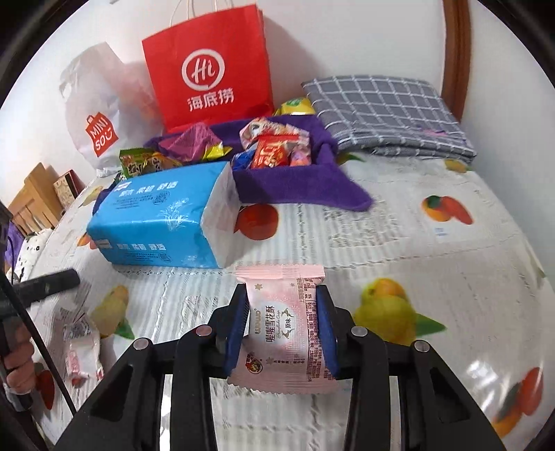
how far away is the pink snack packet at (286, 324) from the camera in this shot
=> 10 centimetres
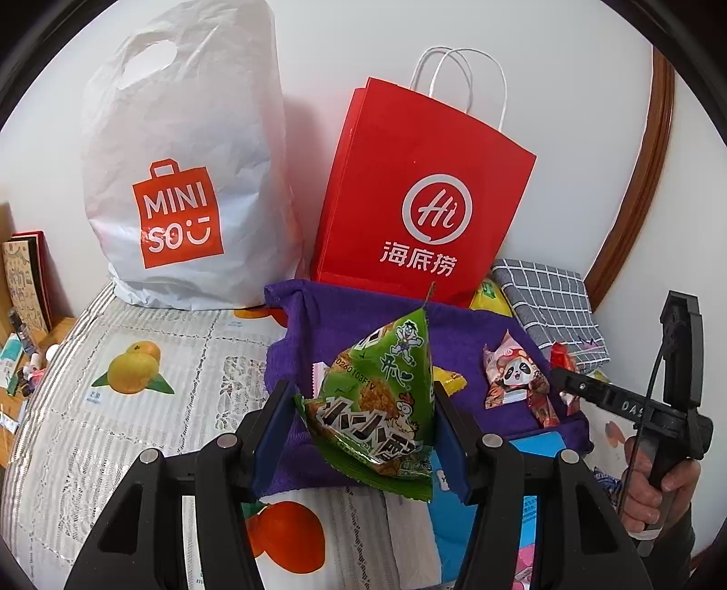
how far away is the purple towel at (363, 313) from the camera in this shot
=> 33 centimetres
